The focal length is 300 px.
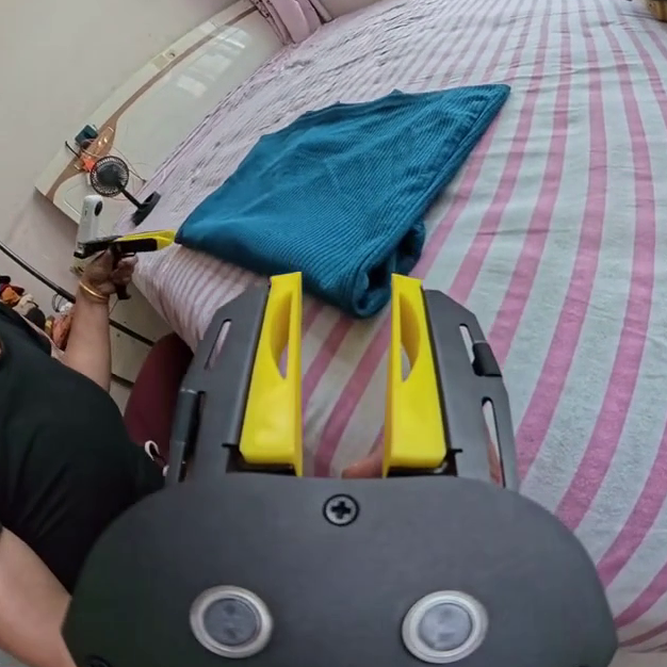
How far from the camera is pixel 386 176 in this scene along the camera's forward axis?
0.30m

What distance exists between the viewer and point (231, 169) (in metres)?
0.73

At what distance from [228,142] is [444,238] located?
42.40 inches

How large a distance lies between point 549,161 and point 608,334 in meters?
0.17

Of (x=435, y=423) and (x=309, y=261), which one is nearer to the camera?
(x=435, y=423)

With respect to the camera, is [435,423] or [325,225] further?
[325,225]

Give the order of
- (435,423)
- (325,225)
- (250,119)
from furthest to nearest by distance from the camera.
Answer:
(250,119)
(325,225)
(435,423)

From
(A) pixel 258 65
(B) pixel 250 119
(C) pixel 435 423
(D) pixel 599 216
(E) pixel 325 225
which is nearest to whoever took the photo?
(C) pixel 435 423

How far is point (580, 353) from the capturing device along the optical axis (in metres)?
0.14

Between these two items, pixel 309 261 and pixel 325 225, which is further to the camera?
pixel 325 225

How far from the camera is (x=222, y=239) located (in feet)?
1.29

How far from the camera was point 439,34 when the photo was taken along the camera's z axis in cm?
44.3

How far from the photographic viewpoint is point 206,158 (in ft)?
3.32

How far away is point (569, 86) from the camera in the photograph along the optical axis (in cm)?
19.7

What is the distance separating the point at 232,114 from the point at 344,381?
1633 mm

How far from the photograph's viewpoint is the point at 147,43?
1129 mm

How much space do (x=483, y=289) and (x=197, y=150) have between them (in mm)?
1562

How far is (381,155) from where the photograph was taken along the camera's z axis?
325 millimetres

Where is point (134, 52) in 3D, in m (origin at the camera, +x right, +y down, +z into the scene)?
(-1.359, -1.739, 1.113)

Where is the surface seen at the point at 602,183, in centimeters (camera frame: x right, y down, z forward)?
(21.0, -10.5, 15.3)

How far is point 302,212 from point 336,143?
0.15m

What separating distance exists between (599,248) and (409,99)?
36.6cm

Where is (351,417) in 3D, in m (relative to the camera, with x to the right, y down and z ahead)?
(0.012, 0.058, 0.207)
